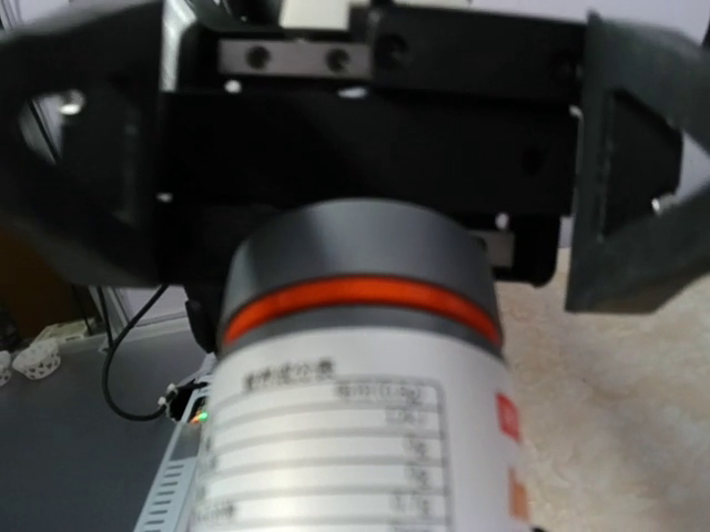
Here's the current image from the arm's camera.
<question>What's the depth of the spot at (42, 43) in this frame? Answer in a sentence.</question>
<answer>The camera's distance to the spot at (42, 43) comes out to 70 mm.</answer>
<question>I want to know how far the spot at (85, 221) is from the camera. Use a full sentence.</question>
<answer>Relative to the camera, the spot at (85, 221) sits at a depth of 87 mm.</answer>
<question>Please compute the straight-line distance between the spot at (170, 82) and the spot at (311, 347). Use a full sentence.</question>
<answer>A straight line from the spot at (170, 82) to the spot at (311, 347) would be 84 mm long.</answer>
